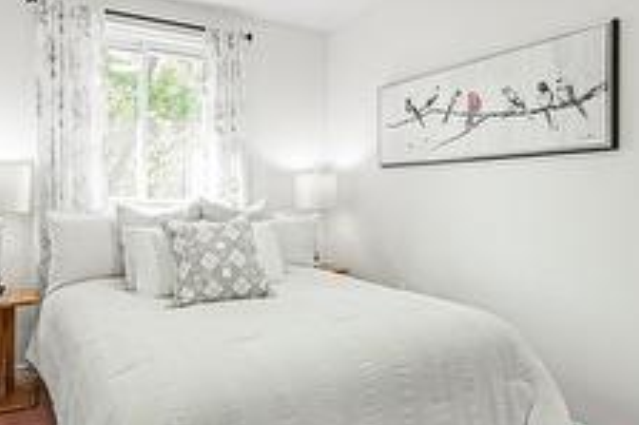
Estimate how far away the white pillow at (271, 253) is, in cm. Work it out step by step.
Endpoints: (263, 221), (276, 284)
True size ≈ 37.2 cm
Apparent size = √((276 - 263)² + (284 - 221)²) = 64 px
Focal length ≈ 500 px
Depth = focal length · true size / apparent size = 500 · 37.2 / 64 = 290.6 cm
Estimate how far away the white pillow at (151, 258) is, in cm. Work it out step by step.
Endpoints: (148, 226), (148, 296)
True size ≈ 35.2 cm
Apparent size = 296 - 226 = 70 px
Depth = focal length · true size / apparent size = 500 · 35.2 / 70 = 251.4 cm
